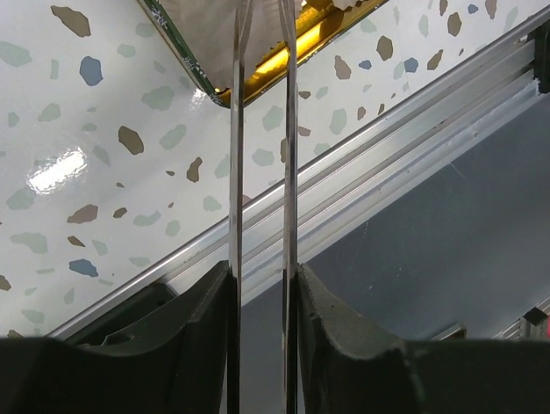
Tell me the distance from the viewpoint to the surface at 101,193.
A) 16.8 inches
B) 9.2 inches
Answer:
B
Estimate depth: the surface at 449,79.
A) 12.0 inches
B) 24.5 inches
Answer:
A
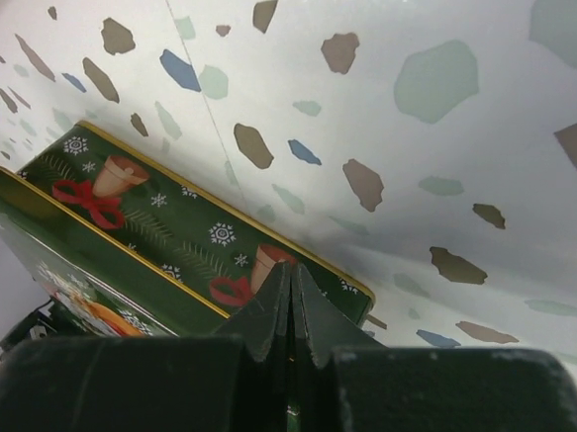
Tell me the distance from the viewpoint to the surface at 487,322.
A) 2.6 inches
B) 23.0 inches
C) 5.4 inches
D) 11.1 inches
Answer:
C
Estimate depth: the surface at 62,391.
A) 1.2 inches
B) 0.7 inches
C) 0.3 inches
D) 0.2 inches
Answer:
A
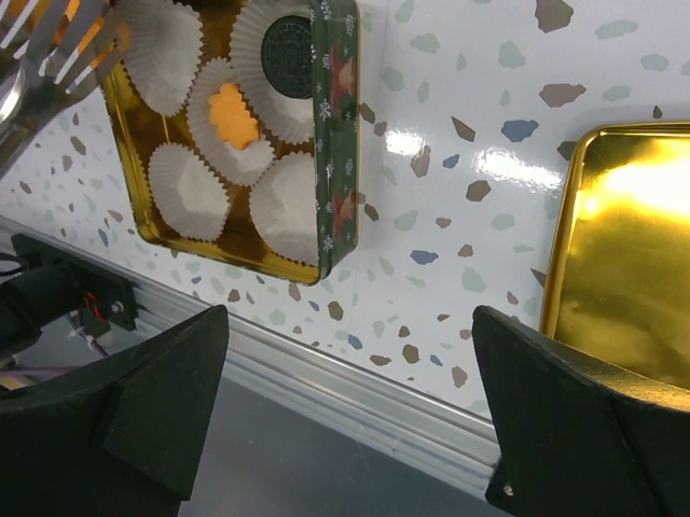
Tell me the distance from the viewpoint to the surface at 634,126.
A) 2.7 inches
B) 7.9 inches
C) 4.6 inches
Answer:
B
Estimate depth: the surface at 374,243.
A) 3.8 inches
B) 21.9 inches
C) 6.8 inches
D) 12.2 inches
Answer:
D
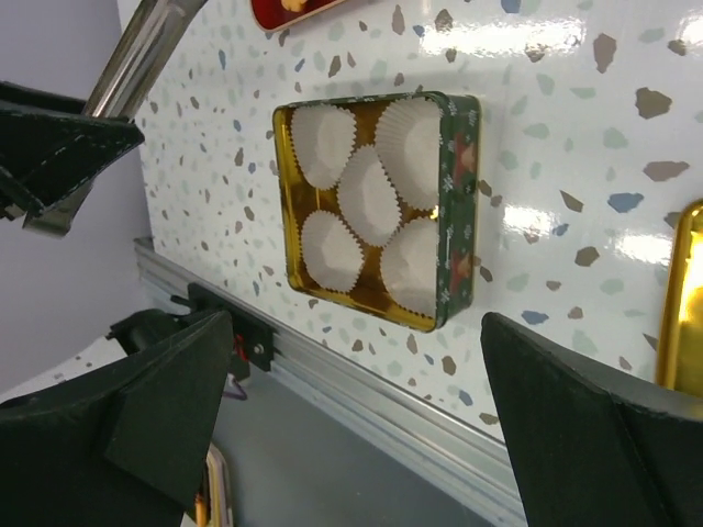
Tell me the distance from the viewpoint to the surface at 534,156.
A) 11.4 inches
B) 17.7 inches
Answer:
A
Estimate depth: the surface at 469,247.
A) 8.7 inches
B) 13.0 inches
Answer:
B
